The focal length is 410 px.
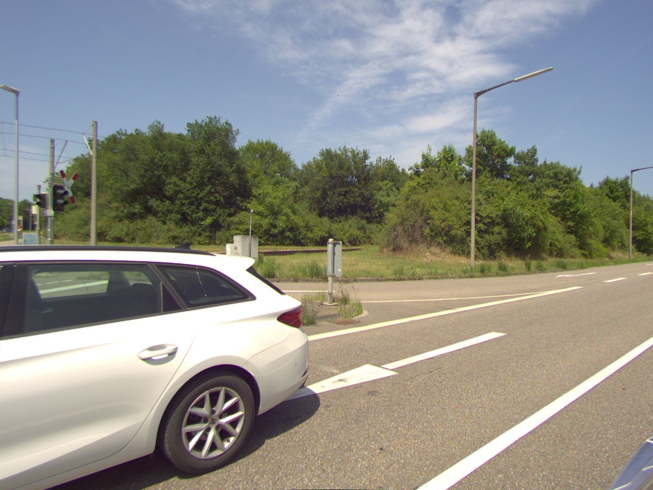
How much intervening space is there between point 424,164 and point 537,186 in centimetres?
911

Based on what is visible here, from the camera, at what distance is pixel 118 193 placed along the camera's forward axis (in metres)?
40.7

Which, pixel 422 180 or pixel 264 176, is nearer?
pixel 422 180

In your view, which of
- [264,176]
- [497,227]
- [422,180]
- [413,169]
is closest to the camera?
[497,227]

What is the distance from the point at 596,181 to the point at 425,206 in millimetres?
34734

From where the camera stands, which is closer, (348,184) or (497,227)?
(497,227)

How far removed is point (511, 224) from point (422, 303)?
20007 millimetres

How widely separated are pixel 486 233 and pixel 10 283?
88.9 feet

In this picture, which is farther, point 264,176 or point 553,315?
point 264,176

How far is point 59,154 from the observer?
26.0 meters

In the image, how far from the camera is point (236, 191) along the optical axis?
4494cm

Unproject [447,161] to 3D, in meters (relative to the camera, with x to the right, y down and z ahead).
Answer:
(10.36, -6.90, 34.37)

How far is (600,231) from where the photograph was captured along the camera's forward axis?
1480 inches

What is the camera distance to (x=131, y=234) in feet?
129

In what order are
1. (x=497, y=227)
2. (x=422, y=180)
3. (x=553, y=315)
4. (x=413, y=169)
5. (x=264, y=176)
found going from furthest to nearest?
(x=264, y=176), (x=413, y=169), (x=422, y=180), (x=497, y=227), (x=553, y=315)

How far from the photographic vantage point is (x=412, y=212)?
28.4 meters

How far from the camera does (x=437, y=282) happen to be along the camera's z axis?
15.4m

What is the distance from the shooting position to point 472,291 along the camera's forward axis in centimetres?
1262

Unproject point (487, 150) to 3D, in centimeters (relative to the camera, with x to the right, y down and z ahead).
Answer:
(1334, -750, 3327)

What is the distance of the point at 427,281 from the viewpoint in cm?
1597

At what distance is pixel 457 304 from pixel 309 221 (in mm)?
36764

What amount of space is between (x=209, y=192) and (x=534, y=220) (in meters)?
32.0

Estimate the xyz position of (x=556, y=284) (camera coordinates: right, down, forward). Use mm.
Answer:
(8503, 1414, 14830)
